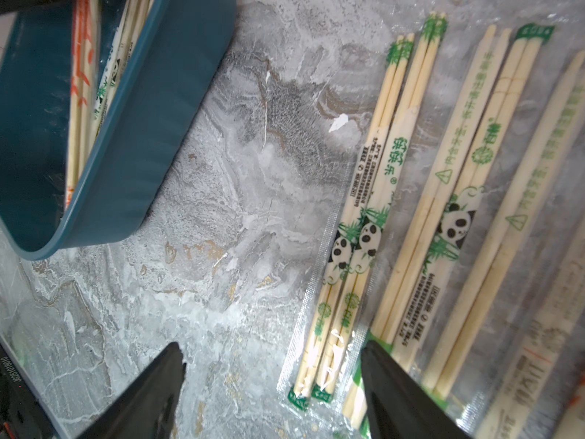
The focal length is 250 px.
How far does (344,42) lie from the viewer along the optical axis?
0.151 m

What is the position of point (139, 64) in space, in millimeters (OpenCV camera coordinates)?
(-85, -80, 129)

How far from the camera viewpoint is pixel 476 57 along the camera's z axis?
0.126 meters

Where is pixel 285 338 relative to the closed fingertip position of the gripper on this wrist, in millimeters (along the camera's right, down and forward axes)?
(2, 20, 59)

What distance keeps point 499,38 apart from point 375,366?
151 mm

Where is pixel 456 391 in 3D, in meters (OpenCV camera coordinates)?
(0.078, 0.076, 0.124)

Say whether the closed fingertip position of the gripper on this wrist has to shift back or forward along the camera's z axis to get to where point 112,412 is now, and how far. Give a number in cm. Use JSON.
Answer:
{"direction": "back", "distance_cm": 3.8}

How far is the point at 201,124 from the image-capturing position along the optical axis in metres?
0.187

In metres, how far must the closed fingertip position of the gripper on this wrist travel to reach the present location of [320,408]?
0.076

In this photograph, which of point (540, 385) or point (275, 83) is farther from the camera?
point (275, 83)

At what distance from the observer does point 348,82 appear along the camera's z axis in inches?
5.88

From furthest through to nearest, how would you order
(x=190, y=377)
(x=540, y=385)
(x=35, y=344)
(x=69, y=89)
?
(x=35, y=344) → (x=69, y=89) → (x=190, y=377) → (x=540, y=385)

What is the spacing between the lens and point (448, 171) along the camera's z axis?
12.6cm

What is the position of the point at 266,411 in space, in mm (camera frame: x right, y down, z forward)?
(-17, 114, 157)

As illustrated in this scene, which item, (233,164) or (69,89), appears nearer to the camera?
(233,164)

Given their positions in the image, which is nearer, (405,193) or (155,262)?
(405,193)

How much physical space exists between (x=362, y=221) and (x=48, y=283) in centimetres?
33.5

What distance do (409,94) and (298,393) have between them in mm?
169

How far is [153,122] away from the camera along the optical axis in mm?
156

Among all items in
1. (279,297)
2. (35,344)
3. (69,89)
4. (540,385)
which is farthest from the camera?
(35,344)

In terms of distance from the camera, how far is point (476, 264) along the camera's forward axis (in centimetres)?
12.2

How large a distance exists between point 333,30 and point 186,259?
17.9 centimetres

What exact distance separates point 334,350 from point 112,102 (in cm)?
18.1

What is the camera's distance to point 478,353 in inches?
4.81

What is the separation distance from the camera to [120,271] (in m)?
0.212

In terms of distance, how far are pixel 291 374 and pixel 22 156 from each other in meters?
0.298

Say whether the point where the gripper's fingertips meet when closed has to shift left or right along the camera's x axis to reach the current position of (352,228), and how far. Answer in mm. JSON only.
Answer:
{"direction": "right", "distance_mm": 39}
